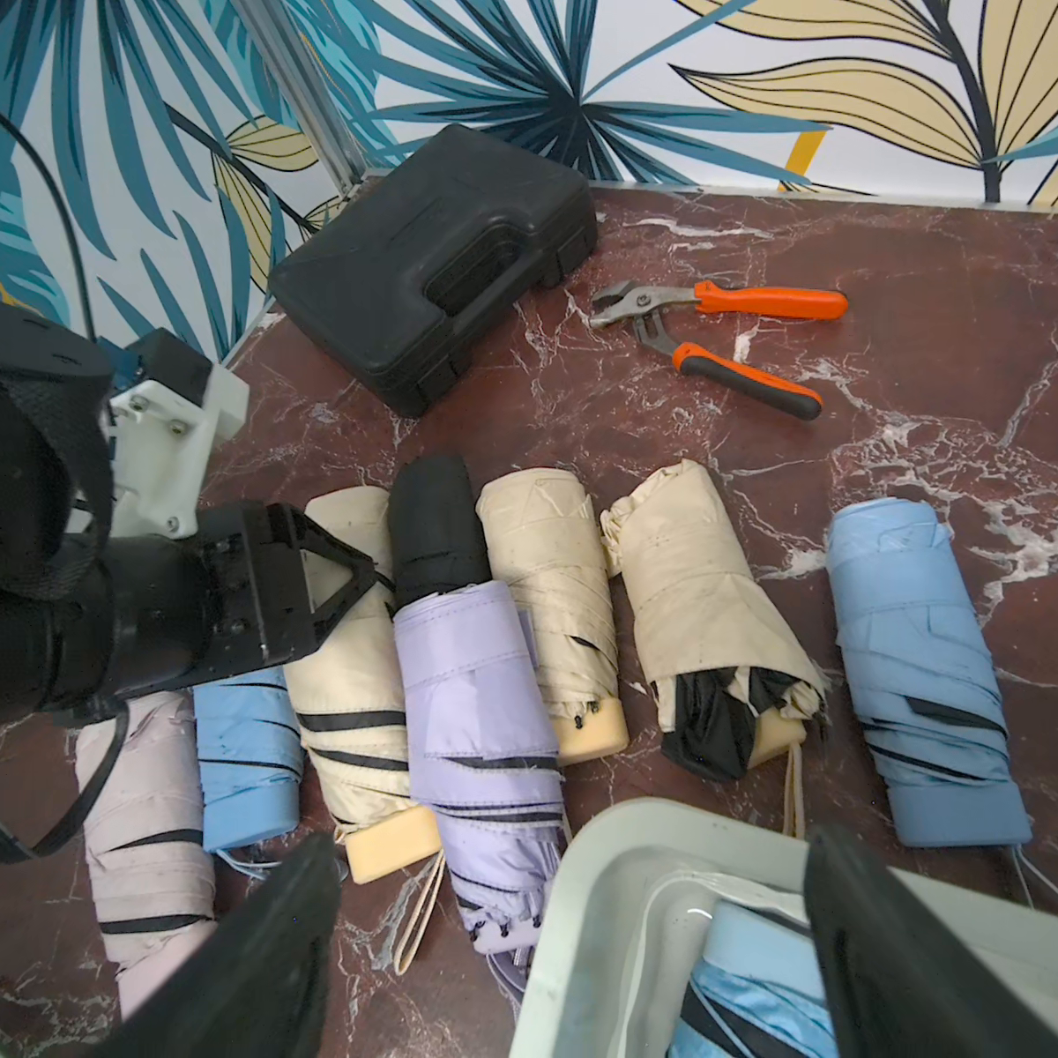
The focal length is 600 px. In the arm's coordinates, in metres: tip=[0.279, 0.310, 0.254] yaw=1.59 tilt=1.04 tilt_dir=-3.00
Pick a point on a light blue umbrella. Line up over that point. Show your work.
Light blue umbrella: at (760, 1000)
Spot straight below the gripper: (674, 904)
Error right in the picture ~ 0.031 m
Error up in the picture ~ -0.031 m
Picture right, in the arm's axes = (cos(yaw), sin(yaw)) = (cos(1.59), sin(1.59)) = (-0.019, 1.000)
Picture up, in the arm's axes = (-sin(yaw), cos(yaw)) = (-1.000, -0.019)
Move = error right * picture right + error up * picture up = 0.031 * (-0.019, 1.000) + (-0.031) * (-1.000, -0.019) = (0.030, 0.032) m
Target = tip + move = (0.279, 0.310) + (0.030, 0.032) = (0.309, 0.342) m
Length of the move = sqrt(0.030**2 + 0.032**2) = 0.044 m
Lined up to begin with (within 0.02 m)? 0.044 >= 0.02, so no
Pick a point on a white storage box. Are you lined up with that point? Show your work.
White storage box: at (595, 860)
Spot straight below the gripper: (674, 904)
Error right in the picture ~ -0.015 m
Error up in the picture ~ 0.007 m
Picture right, in the arm's axes = (cos(yaw), sin(yaw)) = (cos(1.59), sin(1.59)) = (-0.019, 1.000)
Picture up, in the arm's axes = (-sin(yaw), cos(yaw)) = (-1.000, -0.019)
Move = error right * picture right + error up * picture up = -0.015 * (-0.019, 1.000) + 0.007 * (-1.000, -0.019) = (-0.007, -0.015) m
Target = tip + move = (0.279, 0.310) + (-0.007, -0.015) = (0.272, 0.295) m
Length of the move = sqrt((-0.007)**2 + (-0.015)**2) = 0.017 m
Lined up (within 0.02 m)? 0.017 < 0.02, so yes
